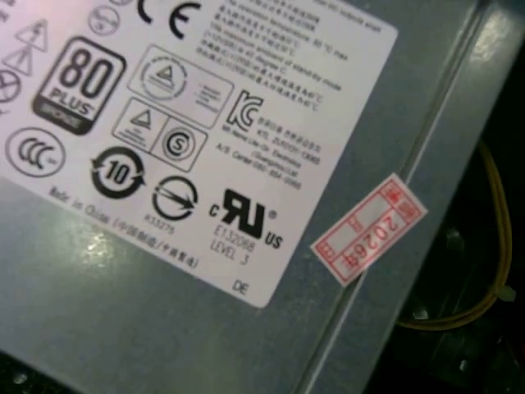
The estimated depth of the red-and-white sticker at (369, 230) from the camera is 0.043 meters.
